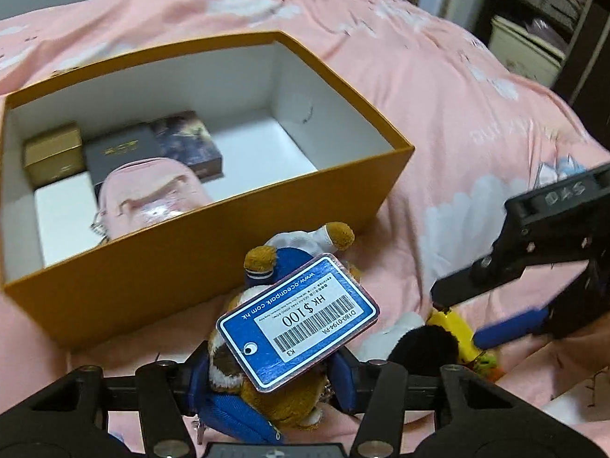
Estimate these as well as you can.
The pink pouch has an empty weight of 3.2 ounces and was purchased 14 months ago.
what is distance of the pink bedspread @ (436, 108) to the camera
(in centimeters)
31.4
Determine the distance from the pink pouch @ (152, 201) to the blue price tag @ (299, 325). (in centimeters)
16.9
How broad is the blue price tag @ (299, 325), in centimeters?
3.4
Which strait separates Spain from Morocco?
The Strait of Gibraltar separates Spain from Morocco.
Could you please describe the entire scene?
An open box with a white interior and an orange-brown exterior rests on a pink patterned bedspread and contains several small boxes and a pink pouch. In front of it, a black gripper holds a brown, blue and white plush toy bearing a price tag. Another black robotic arm extends from the right, near other soft, colourful items.
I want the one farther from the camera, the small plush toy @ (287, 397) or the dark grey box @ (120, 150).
dark grey box
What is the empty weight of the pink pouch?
The empty weight of the pink pouch is 3.2 ounces.
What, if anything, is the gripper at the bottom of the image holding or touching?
The gripper is holding a plush toy with a tag attached to it.
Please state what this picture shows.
The picture shows a black robotic gripper grasping a tagged plush toy beside an open box on a pink bedspread.
